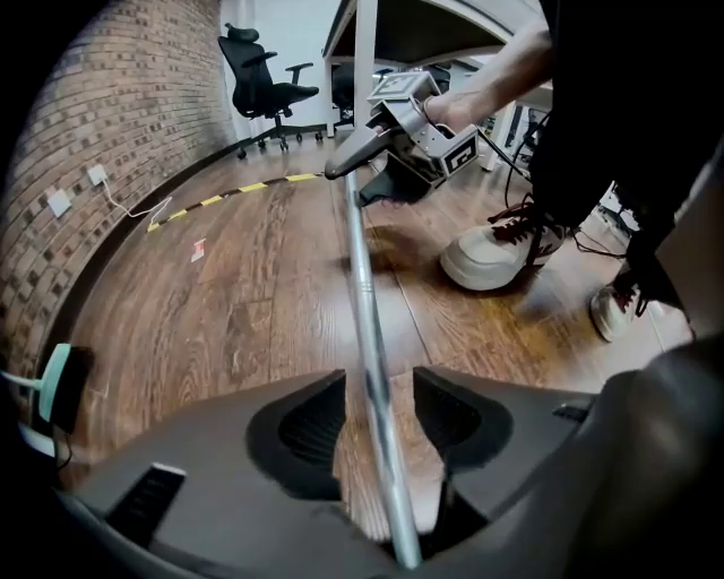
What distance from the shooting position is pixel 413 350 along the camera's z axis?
0.573 feet

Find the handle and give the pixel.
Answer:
[359,284]

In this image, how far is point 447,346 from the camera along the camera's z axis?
176 millimetres

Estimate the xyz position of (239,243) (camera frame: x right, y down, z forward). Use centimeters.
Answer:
(-24.9, -7.6, 26.8)

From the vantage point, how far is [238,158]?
85.0cm

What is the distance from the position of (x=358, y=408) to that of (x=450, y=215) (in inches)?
15.45

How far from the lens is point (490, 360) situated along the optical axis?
0.540 feet

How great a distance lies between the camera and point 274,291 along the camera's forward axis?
0.208 meters

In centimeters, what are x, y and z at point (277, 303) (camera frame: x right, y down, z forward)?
(-11.9, 2.4, 19.7)

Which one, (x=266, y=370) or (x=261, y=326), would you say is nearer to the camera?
(x=266, y=370)

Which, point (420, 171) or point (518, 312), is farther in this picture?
point (518, 312)

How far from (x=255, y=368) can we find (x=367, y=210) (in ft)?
1.071

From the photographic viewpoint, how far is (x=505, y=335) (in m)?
0.182

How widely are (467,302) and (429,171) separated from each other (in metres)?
0.171

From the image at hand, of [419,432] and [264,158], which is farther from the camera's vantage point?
[264,158]

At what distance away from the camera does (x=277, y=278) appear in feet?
0.726

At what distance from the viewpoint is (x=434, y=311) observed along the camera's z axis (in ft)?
0.667

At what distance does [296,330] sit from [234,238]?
0.843 feet
